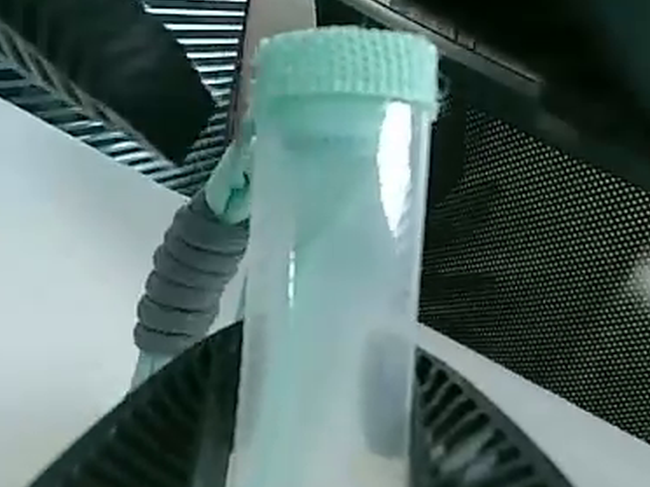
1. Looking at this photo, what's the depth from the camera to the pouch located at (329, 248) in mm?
114
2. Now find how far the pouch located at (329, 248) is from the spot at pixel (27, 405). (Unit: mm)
256
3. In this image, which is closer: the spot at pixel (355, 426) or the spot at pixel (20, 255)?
spot at pixel (355, 426)
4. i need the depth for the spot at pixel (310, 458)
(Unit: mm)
118
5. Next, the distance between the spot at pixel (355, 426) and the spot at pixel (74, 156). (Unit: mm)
443
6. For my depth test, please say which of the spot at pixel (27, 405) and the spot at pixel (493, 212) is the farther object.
spot at pixel (493, 212)
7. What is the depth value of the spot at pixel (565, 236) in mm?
571
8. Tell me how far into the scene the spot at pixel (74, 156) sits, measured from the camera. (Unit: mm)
517
